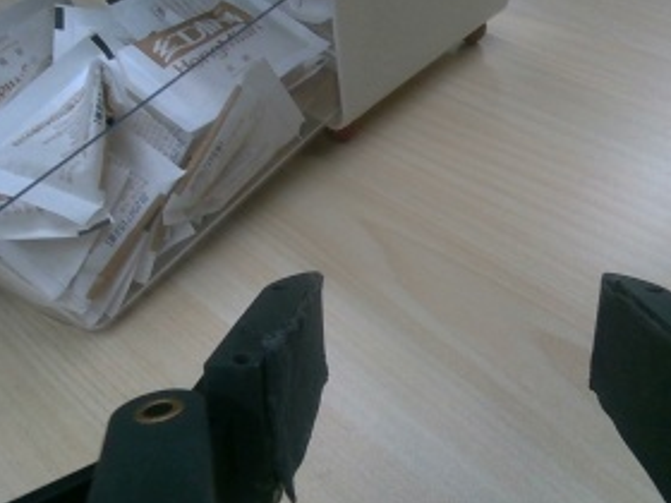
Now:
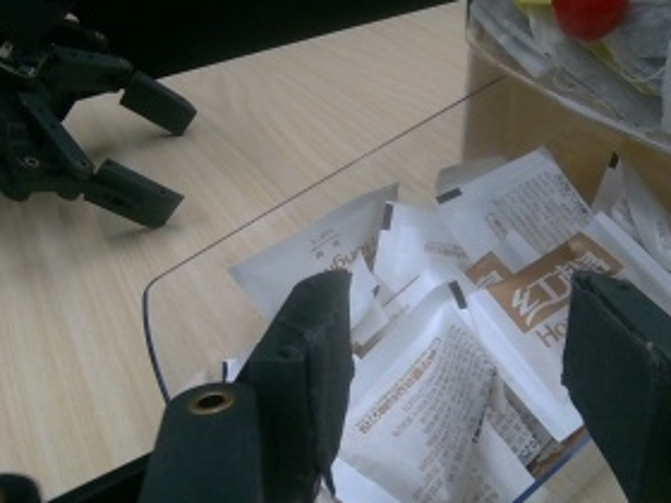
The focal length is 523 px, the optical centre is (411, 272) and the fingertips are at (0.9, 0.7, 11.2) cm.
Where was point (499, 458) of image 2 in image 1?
[150, 160]
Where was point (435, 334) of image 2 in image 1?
[86, 77]
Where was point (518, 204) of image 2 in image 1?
out of view
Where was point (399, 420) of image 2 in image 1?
[49, 134]
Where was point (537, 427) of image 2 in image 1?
[181, 133]
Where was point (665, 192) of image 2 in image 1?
out of view
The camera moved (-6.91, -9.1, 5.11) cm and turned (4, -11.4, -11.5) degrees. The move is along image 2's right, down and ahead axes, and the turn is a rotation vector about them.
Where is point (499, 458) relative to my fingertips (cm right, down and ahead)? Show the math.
Match in image 1: (150, 160)
Lens distortion: small
With the camera's turn undone = (150, 160) rotated by (-4, 11.4, 11.5) degrees = (293, 168)
Shift in y = 168 - 458 = -290 px
Pixels from centre = 168 - 272 = -104 px
Depth = (focal length * move down - pixels from centre * move ahead) / shift = (523 * (-9.1) - (-104) * 5.11) / (-290) = (-4759.3 - (-531.44)) / (-290) = -4227.86 / (-290) = 14.6 cm
Right of the camera = (x - centre x) * depth / focal length = (499 - 411) * 14.6 / 523 = 2.5 cm
Down from the camera = (y - centre y) * depth / focal length = (458 - 272) * 14.6 / 523 = 5.2 cm
Offset = (right, down, depth) - fingertips = (2.5, 5.2, 14.6) - (0.9, 0.7, 11.2) = (1.6, 4.5, 3.4) cm
Would closing now pinch that exact spot? no
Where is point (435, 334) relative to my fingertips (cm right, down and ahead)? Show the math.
Match in image 1: (86, 77)
Lens distortion: small
With the camera's turn undone = (86, 77) rotated by (-4, 11.4, 11.5) degrees = (257, 88)
Shift in y = 88 - 334 = -246 px
Pixels from centre = 88 - 272 = -184 px
Depth = (focal length * move down - pixels from centre * move ahead) / shift = (523 * (-9.1) - (-184) * 5.11) / (-246) = (-4759.3 - (-940.24)) / (-246) = -3819.06 / (-246) = 15.5 cm
Right of the camera = (x - centre x) * depth / focal length = (435 - 411) * 15.5 / 523 = 0.7 cm
Down from the camera = (y - centre y) * depth / focal length = (334 - 272) * 15.5 / 523 = 1.8 cm
Offset = (right, down, depth) - fingertips = (0.7, 1.8, 15.5) - (0.9, 0.7, 11.2) = (-0.2, 1.1, 4.3) cm
Would closing now pinch that exact spot? no
